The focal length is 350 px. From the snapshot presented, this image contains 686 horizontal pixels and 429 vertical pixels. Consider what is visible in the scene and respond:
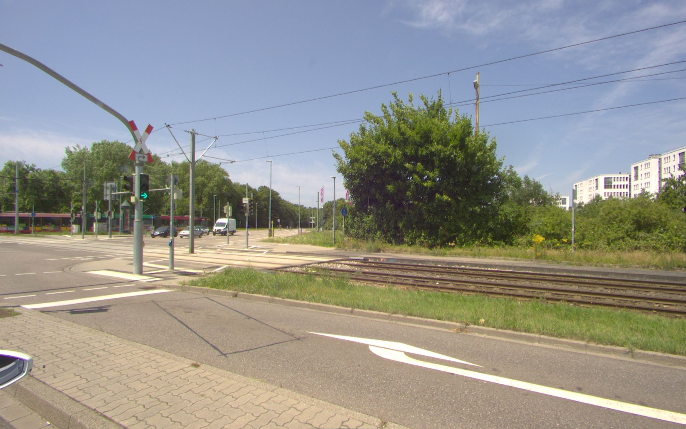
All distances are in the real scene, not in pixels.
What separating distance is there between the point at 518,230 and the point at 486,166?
4328 mm

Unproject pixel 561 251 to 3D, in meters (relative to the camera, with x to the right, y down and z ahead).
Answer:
(11.58, 1.58, 18.67)

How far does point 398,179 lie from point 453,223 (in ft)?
17.3

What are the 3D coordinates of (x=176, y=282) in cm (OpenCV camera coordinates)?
(-455, 161, 959)

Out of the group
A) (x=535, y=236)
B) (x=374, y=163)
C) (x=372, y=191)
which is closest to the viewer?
(x=535, y=236)

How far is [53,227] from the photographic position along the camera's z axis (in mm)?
58146

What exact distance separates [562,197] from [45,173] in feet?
327

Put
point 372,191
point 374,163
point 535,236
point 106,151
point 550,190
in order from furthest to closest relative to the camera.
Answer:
point 106,151
point 550,190
point 372,191
point 374,163
point 535,236

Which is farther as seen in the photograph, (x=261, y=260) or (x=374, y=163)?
(x=374, y=163)

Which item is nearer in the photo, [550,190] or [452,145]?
[452,145]

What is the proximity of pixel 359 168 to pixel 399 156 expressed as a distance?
125 inches

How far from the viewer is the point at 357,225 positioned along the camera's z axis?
88.9 feet

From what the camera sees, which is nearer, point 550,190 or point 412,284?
point 412,284

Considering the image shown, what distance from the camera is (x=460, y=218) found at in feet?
75.0

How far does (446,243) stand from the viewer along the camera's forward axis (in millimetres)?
24015

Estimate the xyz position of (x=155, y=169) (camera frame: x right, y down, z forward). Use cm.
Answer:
(-4177, -1103, 7821)

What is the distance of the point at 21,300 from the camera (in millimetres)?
6881

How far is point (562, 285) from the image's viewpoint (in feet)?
36.9

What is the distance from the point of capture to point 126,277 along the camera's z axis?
10.6 m

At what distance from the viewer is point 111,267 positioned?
13.1 meters

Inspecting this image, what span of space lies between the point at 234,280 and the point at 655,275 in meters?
15.4

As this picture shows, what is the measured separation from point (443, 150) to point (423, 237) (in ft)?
19.8

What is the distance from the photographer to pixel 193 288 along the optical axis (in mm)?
8739
